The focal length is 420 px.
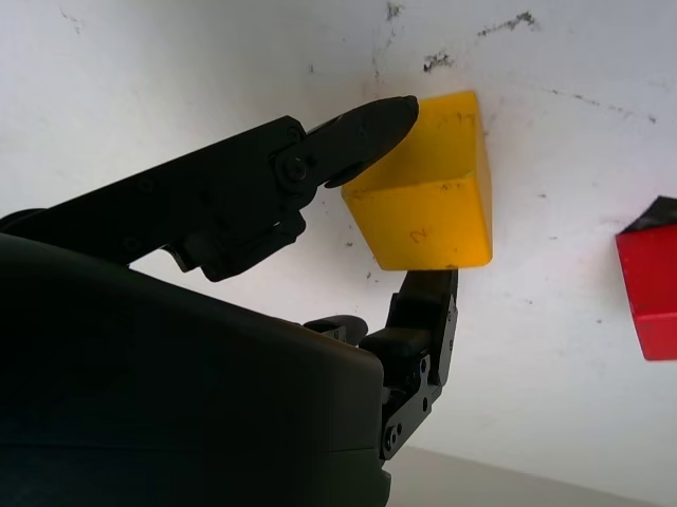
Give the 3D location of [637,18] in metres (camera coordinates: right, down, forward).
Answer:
(0.089, -0.072, 0.126)

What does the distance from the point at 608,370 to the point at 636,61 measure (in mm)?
259

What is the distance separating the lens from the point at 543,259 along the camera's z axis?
0.740ft

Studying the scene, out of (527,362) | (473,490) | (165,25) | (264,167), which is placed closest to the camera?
(264,167)

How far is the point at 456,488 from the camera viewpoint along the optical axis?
0.745 meters

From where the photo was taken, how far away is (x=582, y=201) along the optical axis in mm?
188

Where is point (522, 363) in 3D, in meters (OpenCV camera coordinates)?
(0.143, 0.090, 0.339)

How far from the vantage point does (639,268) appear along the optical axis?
0.183 m

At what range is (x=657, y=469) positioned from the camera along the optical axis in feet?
1.641

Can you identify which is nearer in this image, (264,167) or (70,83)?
(264,167)

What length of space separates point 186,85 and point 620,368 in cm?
34.3

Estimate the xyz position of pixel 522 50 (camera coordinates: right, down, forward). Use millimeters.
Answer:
(59, -70, 140)

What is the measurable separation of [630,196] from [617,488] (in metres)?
0.665

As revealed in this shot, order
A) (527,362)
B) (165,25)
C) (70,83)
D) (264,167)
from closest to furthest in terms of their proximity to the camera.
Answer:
(264,167)
(165,25)
(70,83)
(527,362)

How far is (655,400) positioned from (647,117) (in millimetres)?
298

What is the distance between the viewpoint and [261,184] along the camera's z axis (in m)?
0.088

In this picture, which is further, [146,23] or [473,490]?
[473,490]

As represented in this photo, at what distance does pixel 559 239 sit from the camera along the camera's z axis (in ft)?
0.690

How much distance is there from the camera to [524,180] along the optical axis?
0.606ft

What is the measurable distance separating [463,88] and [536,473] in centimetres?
70.9

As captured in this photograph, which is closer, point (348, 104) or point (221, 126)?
point (348, 104)

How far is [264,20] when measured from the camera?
0.492ft

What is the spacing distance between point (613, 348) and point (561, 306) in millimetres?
67
